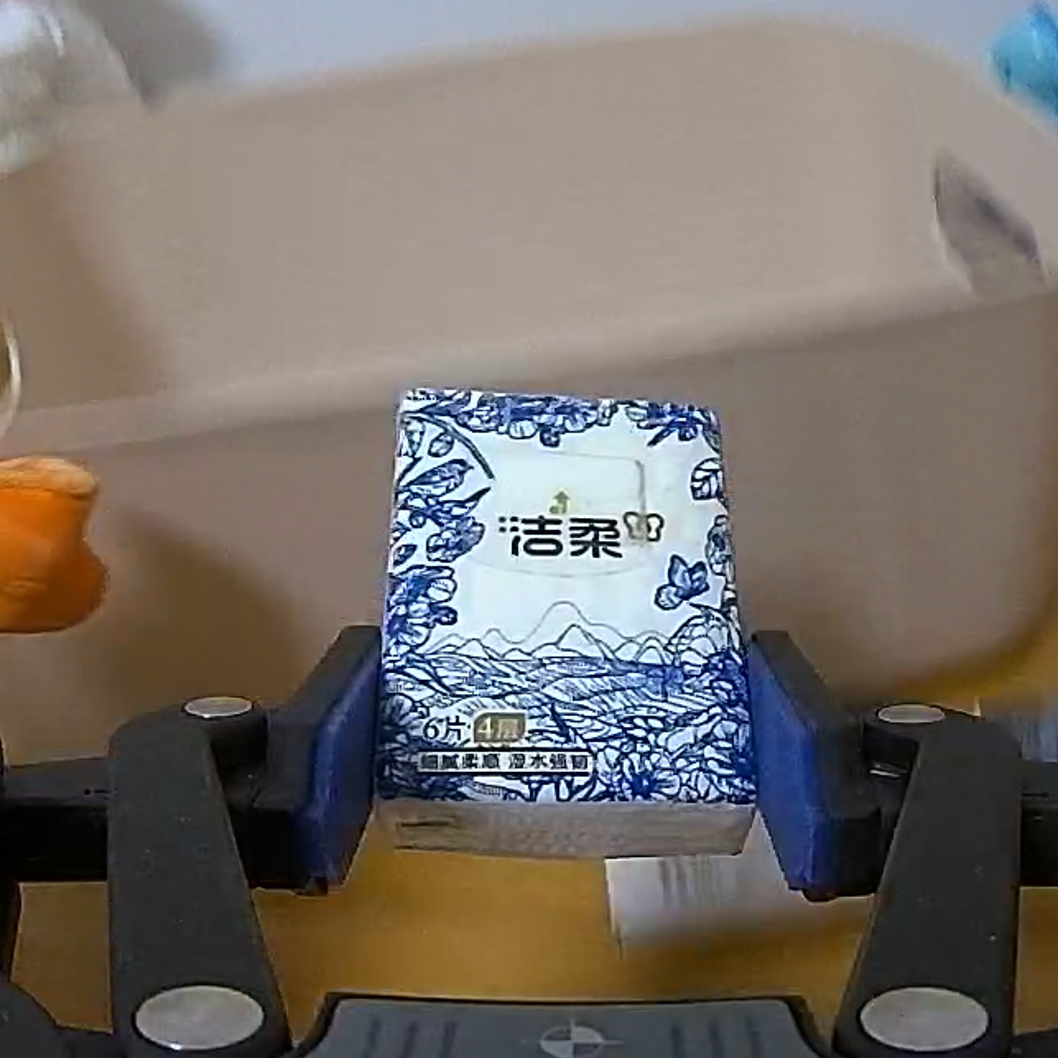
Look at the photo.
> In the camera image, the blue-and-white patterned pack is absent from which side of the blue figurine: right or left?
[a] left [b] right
b
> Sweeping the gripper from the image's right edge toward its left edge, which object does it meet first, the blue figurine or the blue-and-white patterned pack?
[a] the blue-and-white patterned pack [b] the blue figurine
b
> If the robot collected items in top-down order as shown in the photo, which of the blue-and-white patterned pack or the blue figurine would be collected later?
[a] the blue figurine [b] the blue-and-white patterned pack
b
